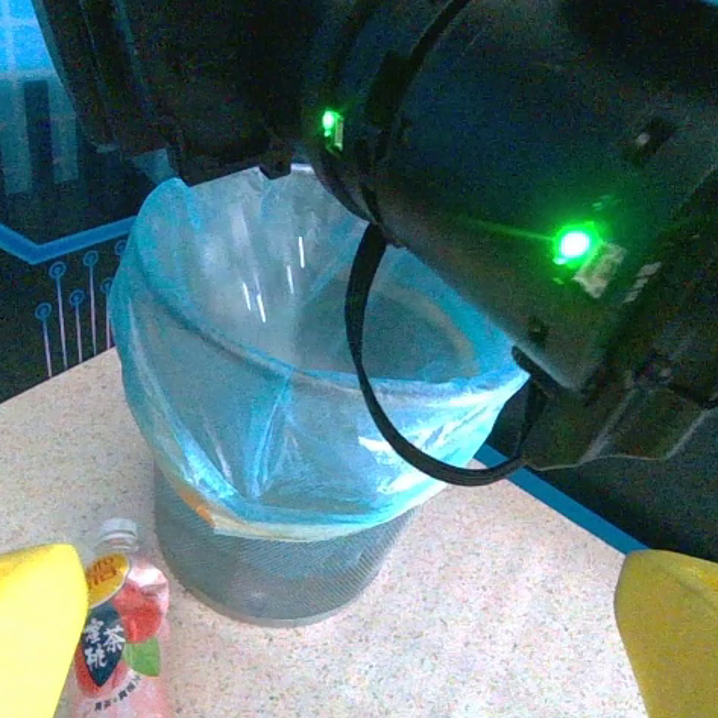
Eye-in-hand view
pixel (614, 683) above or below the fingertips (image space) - Below
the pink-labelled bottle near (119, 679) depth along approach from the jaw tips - 6.5 in
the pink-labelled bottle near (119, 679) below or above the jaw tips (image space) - Below
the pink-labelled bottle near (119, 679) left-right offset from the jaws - Left by 5.6 in
